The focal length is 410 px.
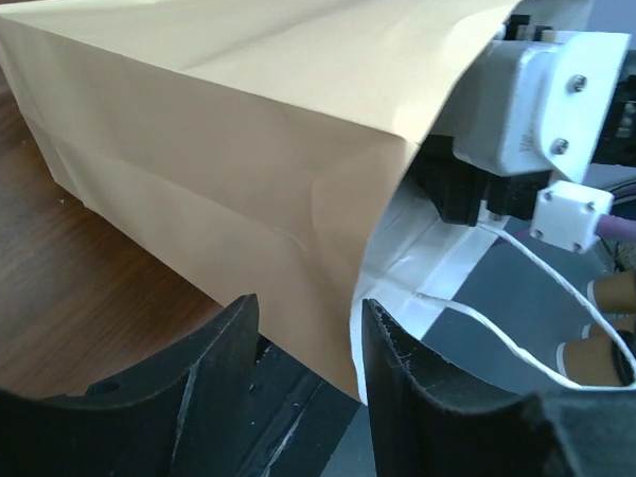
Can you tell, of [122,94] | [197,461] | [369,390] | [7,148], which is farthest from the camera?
[7,148]

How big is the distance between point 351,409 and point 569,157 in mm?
322

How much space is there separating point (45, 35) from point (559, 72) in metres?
0.225

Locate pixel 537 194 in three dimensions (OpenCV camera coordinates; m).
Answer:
(0.076, -0.015, 0.140)

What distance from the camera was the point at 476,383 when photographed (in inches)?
2.95

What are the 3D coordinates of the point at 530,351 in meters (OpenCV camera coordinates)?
(0.315, 0.167, 0.598)

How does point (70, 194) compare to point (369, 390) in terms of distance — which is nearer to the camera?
point (369, 390)

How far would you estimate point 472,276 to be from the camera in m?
0.559

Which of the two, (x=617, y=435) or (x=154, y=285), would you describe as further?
(x=154, y=285)

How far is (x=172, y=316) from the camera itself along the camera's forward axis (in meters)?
0.324

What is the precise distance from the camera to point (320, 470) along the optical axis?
358mm

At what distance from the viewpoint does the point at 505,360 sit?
1.828 ft

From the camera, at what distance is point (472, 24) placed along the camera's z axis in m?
0.125

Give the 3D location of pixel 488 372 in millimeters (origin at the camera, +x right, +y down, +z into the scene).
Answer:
(222, 175, 529)

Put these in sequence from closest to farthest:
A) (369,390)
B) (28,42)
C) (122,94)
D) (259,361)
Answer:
(369,390) → (122,94) → (28,42) → (259,361)

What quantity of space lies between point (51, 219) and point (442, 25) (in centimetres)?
28.3

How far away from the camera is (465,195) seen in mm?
203

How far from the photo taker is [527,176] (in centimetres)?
13.9

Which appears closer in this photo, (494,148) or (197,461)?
(197,461)

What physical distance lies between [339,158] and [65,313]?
0.832 ft

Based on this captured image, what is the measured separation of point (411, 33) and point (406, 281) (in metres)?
0.125

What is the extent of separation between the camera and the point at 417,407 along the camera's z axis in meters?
0.057

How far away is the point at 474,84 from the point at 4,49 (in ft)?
0.830
